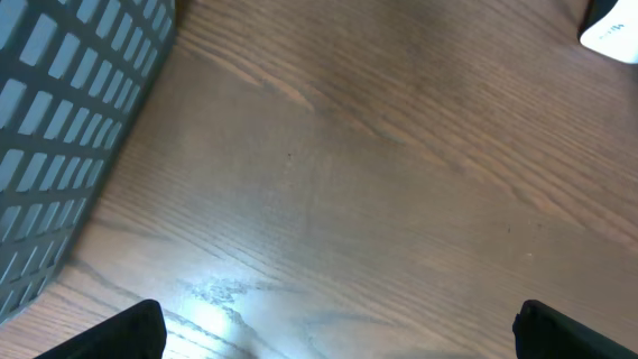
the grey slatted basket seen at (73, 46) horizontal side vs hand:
Left.
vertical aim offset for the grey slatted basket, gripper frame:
Up by 57 mm.
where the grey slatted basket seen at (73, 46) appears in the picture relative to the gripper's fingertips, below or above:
Above.
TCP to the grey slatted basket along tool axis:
159 mm.
